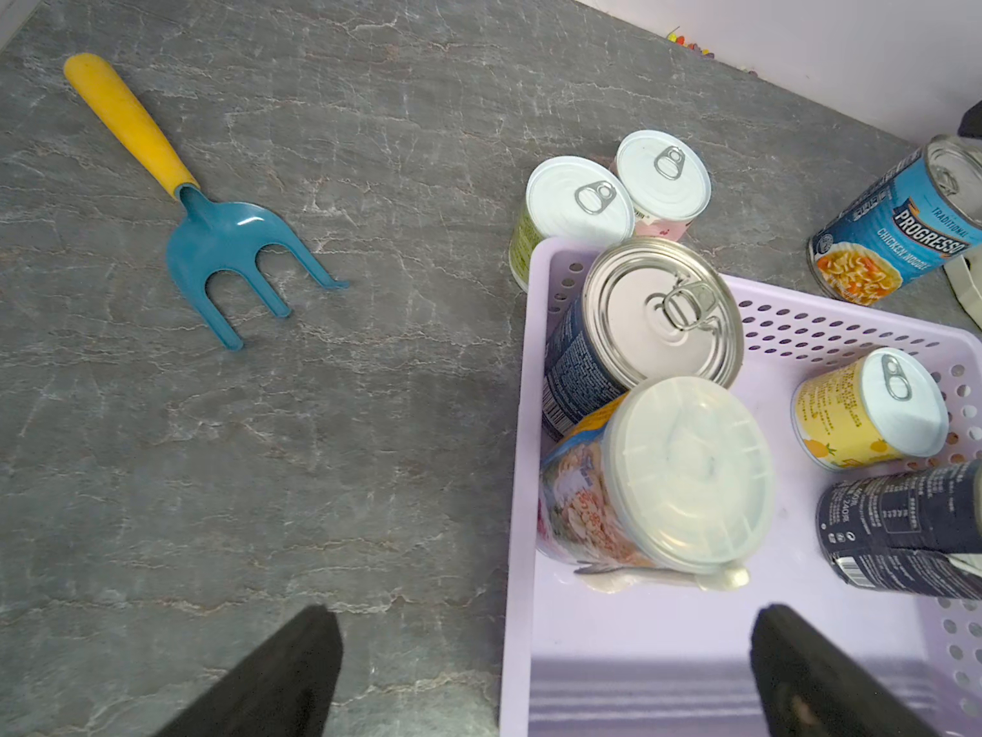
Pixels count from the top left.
- Robot, how far up or down in your own frame do you need to shift to line up with the pale-lidded can at 578,202? Measure in centimeters. Use signs: + is down.
= -5.7
- Where's the pale-lidded can at 578,202 relative to the claw, left or right?
= right
- Closer to the TCP: the yellow handle at 91,76 or the blue garden fork?
= blue garden fork
